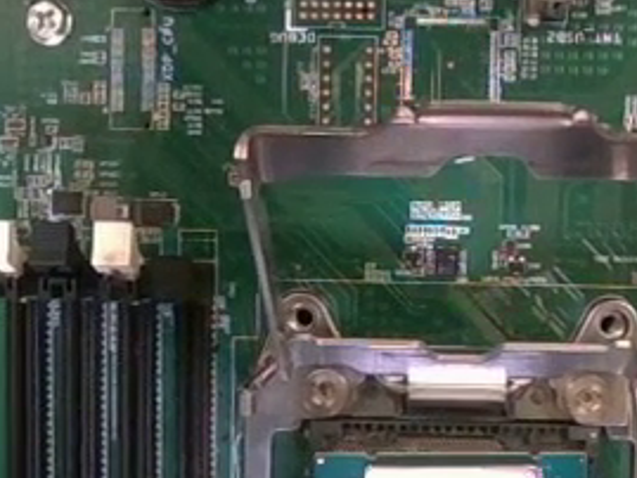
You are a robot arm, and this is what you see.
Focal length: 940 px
1. How far is the green motherboard @ 399,36 from where the picture was taken?
16.8 cm.
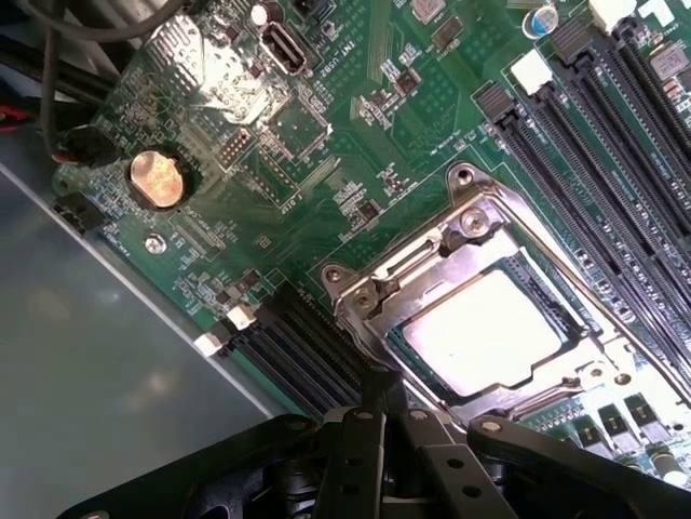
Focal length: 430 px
2. How far is the cpu cover @ 432,290 from where the picture was taken?
14.2 cm.
